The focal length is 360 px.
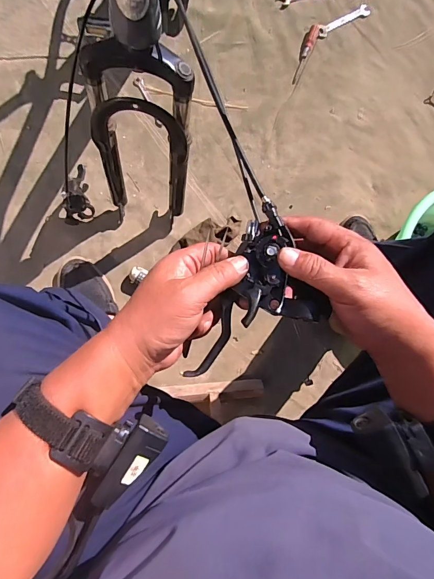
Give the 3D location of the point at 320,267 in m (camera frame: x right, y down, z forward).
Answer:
(0.080, -0.017, 0.277)

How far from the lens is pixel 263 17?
2.681ft

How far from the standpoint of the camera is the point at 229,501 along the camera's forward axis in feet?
0.819

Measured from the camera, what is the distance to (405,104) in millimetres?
869

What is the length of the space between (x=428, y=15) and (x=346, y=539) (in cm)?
116.4

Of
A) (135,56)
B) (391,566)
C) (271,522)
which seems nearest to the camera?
(391,566)

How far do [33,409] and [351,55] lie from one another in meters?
0.995

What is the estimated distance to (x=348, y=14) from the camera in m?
0.852

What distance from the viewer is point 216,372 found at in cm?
78.6

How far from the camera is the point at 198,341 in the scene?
0.790 meters

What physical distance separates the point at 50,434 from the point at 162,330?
0.106 m

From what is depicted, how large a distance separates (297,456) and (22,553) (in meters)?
0.211

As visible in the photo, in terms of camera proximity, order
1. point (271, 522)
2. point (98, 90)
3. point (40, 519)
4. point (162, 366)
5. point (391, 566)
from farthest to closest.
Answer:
1. point (98, 90)
2. point (162, 366)
3. point (40, 519)
4. point (271, 522)
5. point (391, 566)

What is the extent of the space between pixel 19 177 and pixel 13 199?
46mm

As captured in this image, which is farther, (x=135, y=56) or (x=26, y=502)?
(x=135, y=56)

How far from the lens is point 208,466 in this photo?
1.016 feet

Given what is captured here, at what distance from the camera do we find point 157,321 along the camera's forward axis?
27.6cm

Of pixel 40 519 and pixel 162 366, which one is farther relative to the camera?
pixel 162 366

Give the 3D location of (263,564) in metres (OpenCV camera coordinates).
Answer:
(0.026, 0.150, 0.202)

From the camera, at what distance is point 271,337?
0.816 m

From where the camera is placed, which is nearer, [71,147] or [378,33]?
[71,147]

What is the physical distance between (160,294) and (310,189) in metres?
0.669

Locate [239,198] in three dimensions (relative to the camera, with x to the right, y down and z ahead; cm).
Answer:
(5.1, -20.6, 80.6)
